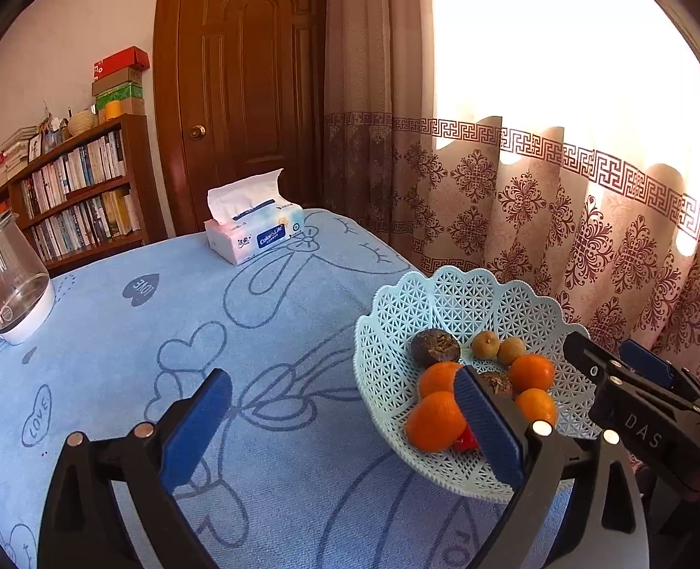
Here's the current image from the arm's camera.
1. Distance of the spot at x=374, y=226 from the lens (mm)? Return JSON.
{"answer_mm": 1054}
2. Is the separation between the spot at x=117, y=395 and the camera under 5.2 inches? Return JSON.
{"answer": false}
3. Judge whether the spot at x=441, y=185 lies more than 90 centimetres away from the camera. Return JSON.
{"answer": false}
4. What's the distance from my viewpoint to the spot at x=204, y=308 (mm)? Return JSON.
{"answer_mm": 283}
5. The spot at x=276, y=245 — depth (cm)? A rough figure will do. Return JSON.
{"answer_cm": 40}
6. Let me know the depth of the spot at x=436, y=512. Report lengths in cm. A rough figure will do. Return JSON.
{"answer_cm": 13}
